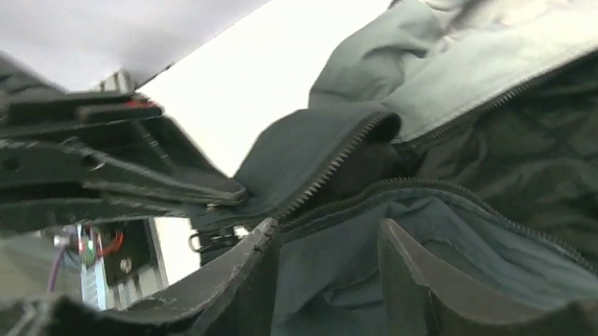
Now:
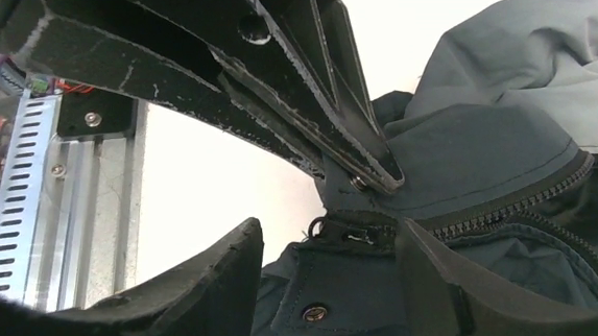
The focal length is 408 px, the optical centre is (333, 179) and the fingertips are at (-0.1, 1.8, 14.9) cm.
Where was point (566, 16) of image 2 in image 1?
[382, 34]
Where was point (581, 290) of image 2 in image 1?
[465, 219]
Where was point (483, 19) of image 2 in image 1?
[328, 67]
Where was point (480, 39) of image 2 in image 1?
[335, 80]
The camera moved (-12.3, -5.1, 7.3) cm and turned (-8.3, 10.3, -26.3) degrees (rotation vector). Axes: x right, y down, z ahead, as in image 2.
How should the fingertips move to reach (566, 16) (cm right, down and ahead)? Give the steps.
Same point in image 1: (382, 34)
Lens distortion: small
Without the rotation = (382, 34) rotated by (8.3, -10.3, 26.3) degrees = (387, -9)
Disparity in x = 387 - 566 = -179 px
Pixels from centre = 387 - 333 = 54 px
Depth = (focal length × move right - pixels from centre × move ahead) / disparity = (408 × (-12.3) - 54 × 7.3) / (-179) = (-5018.4 - 394.2) / (-179) = -5412.6 / (-179) = 30.2 cm
Right of the camera ≈ 17.5 cm
Down from the camera ≈ -12.3 cm
Offset = (right, down, depth) - fingertips = (17.5, -12.3, 30.2) - (-0.1, 1.8, 14.9) = (17.6, -14.1, 15.3) cm
Between the fingers? no
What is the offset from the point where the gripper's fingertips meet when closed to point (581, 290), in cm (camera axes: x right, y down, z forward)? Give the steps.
Same point in image 1: (465, 219)
Lens distortion: small
Without the rotation = (465, 219) rotated by (8.3, -10.3, 26.3) degrees = (372, 197)
Disparity in x = 372 - 581 = -209 px
Pixels from centre = 372 - 333 = 39 px
Depth = (focal length × move right - pixels from centre × move ahead) / disparity = (408 × (-12.3) - 39 × 7.3) / (-209) = (-5018.4 - 284.7) / (-209) = -5303.1 / (-209) = 25.4 cm
Right of the camera ≈ 15.7 cm
Down from the camera ≈ 7.0 cm
Offset = (right, down, depth) - fingertips = (15.7, 7.0, 25.4) - (-0.1, 1.8, 14.9) = (15.8, 5.2, 10.5) cm
Between the fingers? no
